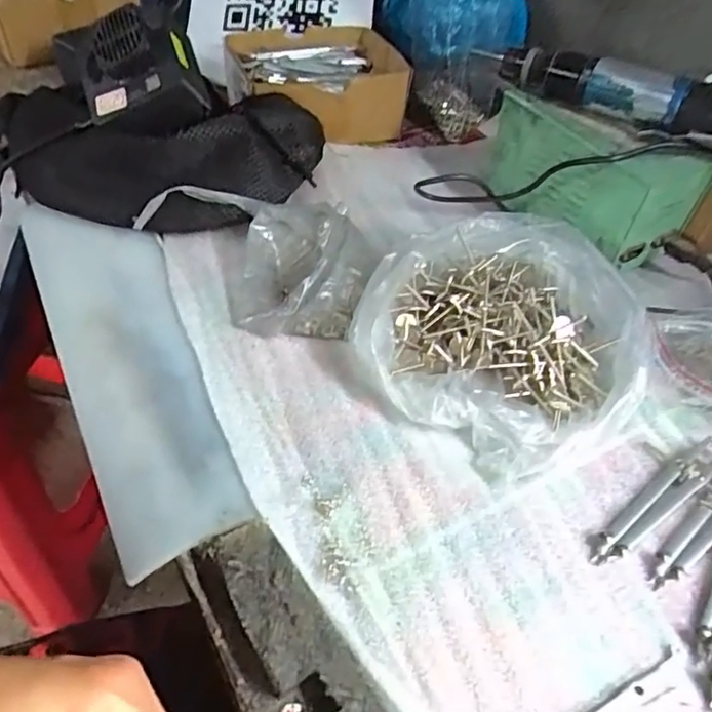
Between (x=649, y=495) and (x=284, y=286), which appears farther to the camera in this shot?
(x=284, y=286)

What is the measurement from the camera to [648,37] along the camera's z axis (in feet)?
2.25

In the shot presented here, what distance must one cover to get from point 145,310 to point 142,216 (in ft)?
0.29

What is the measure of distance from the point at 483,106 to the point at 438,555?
0.50 metres

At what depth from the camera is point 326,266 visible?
424 mm

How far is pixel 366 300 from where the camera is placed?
40.7cm

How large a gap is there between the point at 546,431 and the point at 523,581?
0.09 metres

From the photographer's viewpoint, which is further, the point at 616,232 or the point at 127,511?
the point at 616,232

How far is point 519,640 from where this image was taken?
0.31 metres

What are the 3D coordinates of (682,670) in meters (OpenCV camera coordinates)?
(0.162, 0.156, 0.303)

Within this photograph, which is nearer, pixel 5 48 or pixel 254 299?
pixel 254 299

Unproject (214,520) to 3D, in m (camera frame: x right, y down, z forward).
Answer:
(-0.075, 0.088, 0.327)

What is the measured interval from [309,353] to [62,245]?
22.1cm

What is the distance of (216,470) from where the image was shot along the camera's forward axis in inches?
13.82

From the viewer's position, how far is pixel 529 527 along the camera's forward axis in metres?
0.35

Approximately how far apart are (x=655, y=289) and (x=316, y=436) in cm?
30.5

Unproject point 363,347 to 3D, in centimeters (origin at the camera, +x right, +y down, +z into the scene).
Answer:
(0.5, -0.6, 39.7)

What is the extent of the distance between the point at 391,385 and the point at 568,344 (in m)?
0.13

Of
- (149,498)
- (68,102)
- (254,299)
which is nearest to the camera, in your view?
(149,498)

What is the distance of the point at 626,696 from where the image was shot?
0.29 meters

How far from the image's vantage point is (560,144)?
1.636ft

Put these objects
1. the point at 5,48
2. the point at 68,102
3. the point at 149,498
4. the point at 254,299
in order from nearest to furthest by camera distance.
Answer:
the point at 149,498, the point at 254,299, the point at 68,102, the point at 5,48

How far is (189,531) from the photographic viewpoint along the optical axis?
323 millimetres
